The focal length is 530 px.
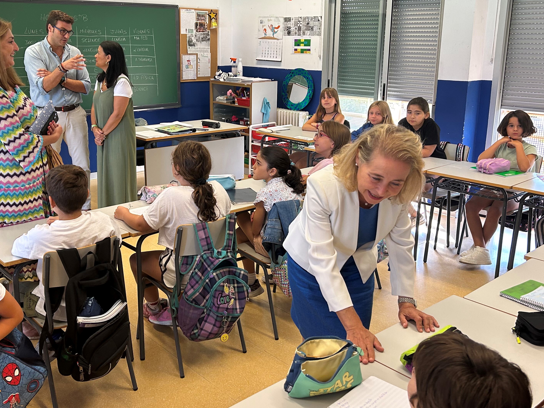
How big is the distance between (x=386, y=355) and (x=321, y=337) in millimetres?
308

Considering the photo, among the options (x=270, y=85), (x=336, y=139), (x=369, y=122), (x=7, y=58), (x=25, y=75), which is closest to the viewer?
(x=7, y=58)

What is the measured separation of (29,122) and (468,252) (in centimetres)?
338

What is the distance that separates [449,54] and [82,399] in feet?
14.7

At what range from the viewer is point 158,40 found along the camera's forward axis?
21.7 feet

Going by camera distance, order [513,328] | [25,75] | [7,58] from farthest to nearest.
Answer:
1. [25,75]
2. [7,58]
3. [513,328]

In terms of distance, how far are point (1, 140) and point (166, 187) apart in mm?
898

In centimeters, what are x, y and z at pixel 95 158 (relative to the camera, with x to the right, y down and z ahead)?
(-216, -56, 630)

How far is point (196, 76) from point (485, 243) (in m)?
4.43

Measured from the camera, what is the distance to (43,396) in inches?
100

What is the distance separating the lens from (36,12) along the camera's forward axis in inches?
219

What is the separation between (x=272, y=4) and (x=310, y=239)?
5815 mm

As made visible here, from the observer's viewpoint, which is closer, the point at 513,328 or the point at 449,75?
the point at 513,328

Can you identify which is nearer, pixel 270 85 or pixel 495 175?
pixel 495 175

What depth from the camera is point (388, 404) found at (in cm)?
143

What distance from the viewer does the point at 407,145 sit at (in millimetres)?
1584

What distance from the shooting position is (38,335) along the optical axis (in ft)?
8.63

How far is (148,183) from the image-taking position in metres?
5.46

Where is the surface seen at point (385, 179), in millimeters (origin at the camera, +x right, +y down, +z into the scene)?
(337, -76, 1591)

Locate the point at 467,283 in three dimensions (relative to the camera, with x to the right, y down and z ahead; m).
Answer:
(1.42, 0.58, 3.97)

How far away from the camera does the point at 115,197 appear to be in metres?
4.50

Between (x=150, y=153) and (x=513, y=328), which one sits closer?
(x=513, y=328)

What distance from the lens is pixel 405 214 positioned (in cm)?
188
